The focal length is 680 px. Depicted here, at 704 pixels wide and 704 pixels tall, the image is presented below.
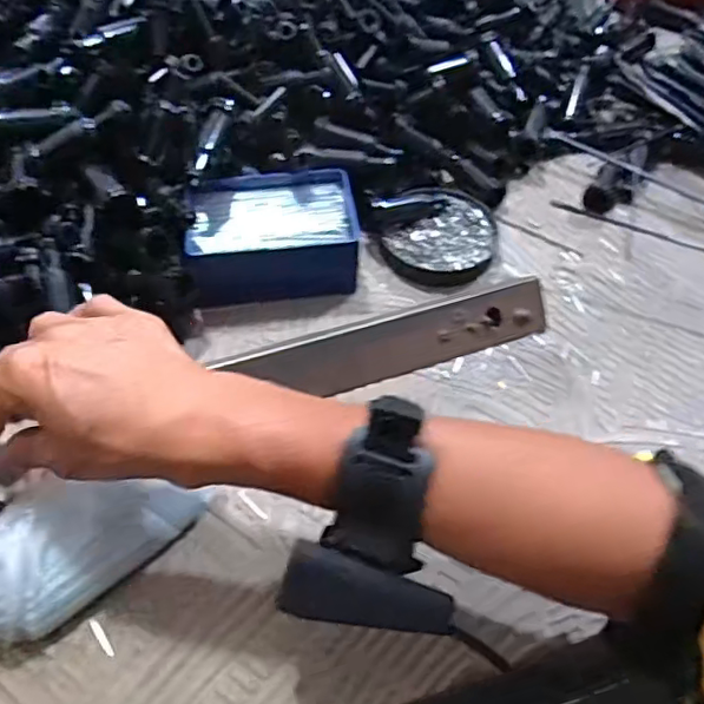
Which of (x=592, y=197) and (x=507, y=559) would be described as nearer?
(x=507, y=559)

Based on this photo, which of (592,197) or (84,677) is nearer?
(84,677)

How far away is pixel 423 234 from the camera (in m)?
0.49

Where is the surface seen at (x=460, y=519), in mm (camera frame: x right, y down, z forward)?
(42, 64, 260)

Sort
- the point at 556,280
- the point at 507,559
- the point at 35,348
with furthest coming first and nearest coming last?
1. the point at 556,280
2. the point at 35,348
3. the point at 507,559

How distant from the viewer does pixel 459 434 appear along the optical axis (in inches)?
11.07

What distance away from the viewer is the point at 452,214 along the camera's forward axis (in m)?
0.50

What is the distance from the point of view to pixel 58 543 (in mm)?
325

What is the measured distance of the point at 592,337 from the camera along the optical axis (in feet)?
1.48

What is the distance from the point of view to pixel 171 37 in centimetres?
47.2

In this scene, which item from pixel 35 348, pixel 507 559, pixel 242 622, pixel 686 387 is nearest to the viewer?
pixel 507 559

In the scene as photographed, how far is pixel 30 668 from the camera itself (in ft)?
1.03

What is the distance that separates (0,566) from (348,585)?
164 mm

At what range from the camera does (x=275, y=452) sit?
27.2 cm

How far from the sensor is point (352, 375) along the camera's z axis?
1.388 ft

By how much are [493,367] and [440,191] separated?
156mm

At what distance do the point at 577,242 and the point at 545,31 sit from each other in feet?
0.79

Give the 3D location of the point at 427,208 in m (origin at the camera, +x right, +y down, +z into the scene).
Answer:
(0.056, -0.106, 0.504)

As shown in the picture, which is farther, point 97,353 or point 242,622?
point 242,622

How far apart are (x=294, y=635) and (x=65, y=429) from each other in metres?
0.15

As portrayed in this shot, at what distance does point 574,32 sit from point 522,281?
0.33m

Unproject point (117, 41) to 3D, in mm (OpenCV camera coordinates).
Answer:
(-159, -210, 464)

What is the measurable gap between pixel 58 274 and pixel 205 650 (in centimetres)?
23.3
